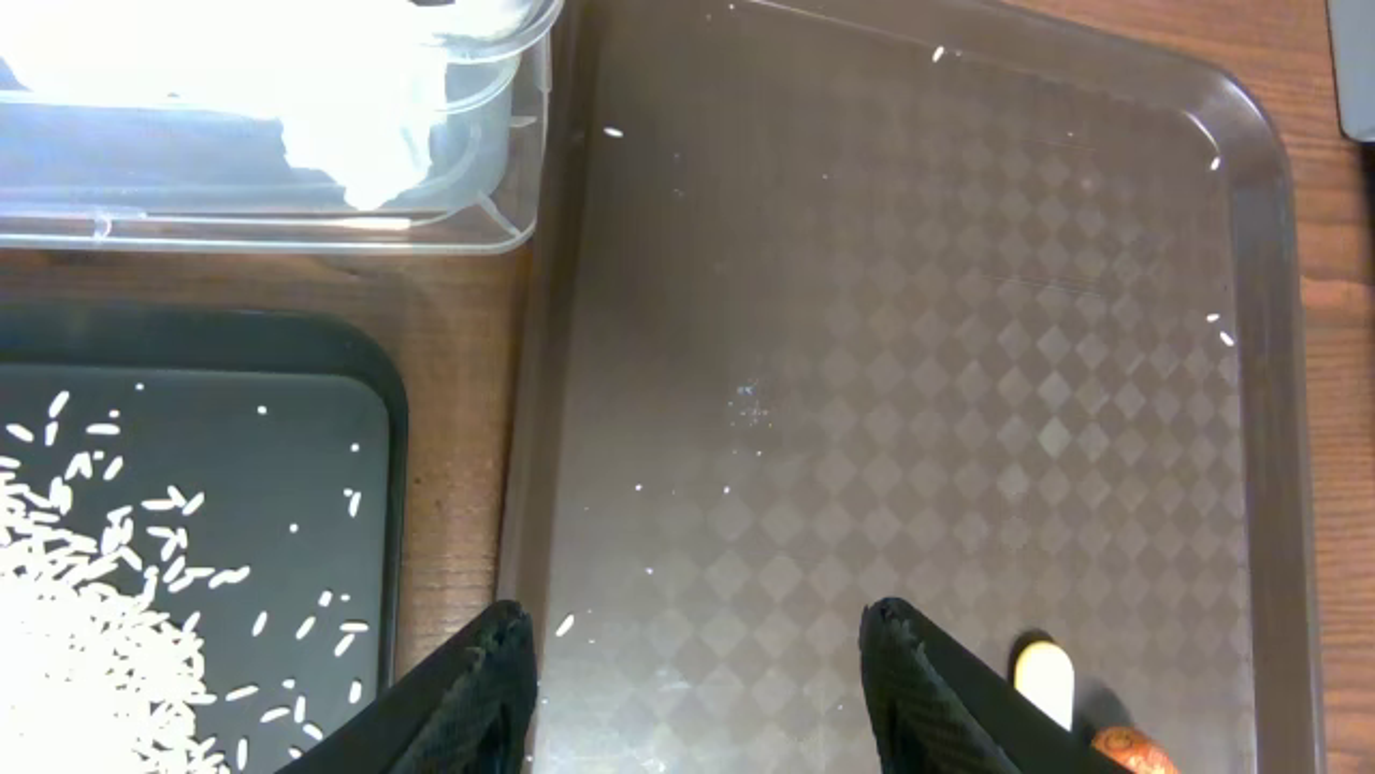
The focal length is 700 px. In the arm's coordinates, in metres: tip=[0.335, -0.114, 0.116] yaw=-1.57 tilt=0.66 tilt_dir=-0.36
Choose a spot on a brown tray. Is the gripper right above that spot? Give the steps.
Brown tray: pixel (914, 366)
Going straight down, the gripper lands at: (580, 556)
Gap right in the picture ≈ 0.116 m
Gap up in the picture ≈ 0.066 m
Picture right, in the arm's axes = (cos(yaw), sin(yaw)) = (cos(-1.57), sin(-1.57)) = (0.001, -1.000)
Picture up, in the arm's axes = (-sin(yaw), cos(yaw)) = (1.000, 0.001)
Move = gap right × picture right + gap up × picture up = 0.116 × (0.001, -1.000) + 0.066 × (1.000, 0.001) = (0.066, -0.116) m
Target = tip + move = (0.335, -0.114) + (0.066, -0.116) = (0.401, -0.230) m
Distance to move = √(0.066² + (-0.116)²) = 0.133 m
Lined up (within 0.02 m)? 0.133 ≥ 0.02, so no
